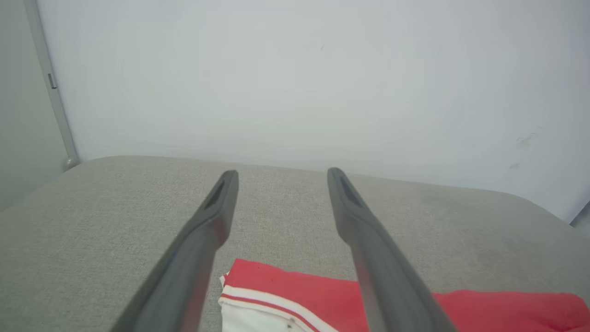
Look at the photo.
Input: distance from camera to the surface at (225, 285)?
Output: 9.3 inches
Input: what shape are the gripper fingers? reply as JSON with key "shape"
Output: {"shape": "long and tapered"}
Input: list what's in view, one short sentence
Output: Two dark gripper fingers, a red and white cloth, a grey surface and a pale wall behind it.
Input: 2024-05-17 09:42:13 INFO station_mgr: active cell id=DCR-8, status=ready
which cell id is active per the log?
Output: DCR-8
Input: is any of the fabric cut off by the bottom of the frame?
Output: yes, it runs out of frame
